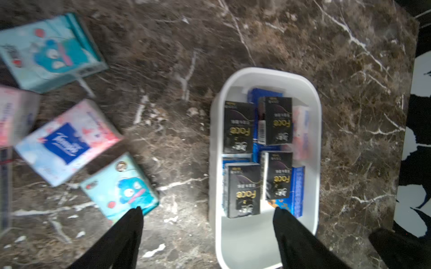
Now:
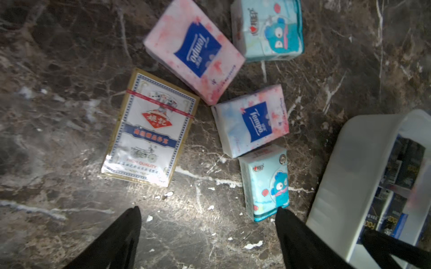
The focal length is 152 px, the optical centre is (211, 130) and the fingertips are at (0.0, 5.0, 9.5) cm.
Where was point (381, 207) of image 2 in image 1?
[262, 171]
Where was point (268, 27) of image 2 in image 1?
[36, 53]
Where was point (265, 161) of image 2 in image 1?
[99, 176]
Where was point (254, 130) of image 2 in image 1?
[65, 153]
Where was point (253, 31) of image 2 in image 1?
[19, 63]
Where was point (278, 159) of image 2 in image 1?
[114, 169]
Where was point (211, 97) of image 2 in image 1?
out of view
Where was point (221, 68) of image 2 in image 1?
out of view
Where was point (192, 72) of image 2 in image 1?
out of view
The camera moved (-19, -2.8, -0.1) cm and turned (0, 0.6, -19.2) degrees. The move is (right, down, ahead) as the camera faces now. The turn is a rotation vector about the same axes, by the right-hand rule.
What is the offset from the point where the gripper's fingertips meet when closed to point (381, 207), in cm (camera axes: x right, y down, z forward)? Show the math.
Same point in image 1: (262, 171)
Lens distortion: small
With the camera's turn undone = (262, 171) rotated by (0, -0.6, 19.2) degrees = (244, 185)
Disparity in x = 244 - 381 = -137 px
Pixels from centre = 244 - 211 = 33 px
Depth = (focal length * move right - pixels from centre * move ahead) / disparity = (152 * (-19) - 33 * (-0.1)) / (-137) = (-2888 - (-3.3)) / (-137) = -2884.7 / (-137) = 21.1 cm
Right of the camera ≈ 23.8 cm
Down from the camera ≈ 10.0 cm
Offset = (right, down, depth) - fingertips = (23.8, 10.0, 21.1) - (0.0, 5.0, 9.5) = (23.8, 5.0, 11.6) cm
Between the fingers? no
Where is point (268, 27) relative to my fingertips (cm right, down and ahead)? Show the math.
Same point in image 1: (36, 53)
Lens distortion: small
With the camera's turn undone = (36, 53) rotated by (0, -0.6, 19.2) degrees = (68, -2)
Disparity in x = 68 - 268 = -200 px
Pixels from centre = 68 - 211 = -143 px
Depth = (focal length * move right - pixels from centre * move ahead) / disparity = (152 * (-19) - (-143) * (-0.1)) / (-200) = (-2888 - 14.3) / (-200) = -2902.3 / (-200) = 14.5 cm
Right of the camera ≈ 5.5 cm
Down from the camera ≈ -9.3 cm
Offset = (right, down, depth) - fingertips = (5.5, -9.3, 14.5) - (0.0, 5.0, 9.5) = (5.5, -14.3, 5.0) cm
Between the fingers? no
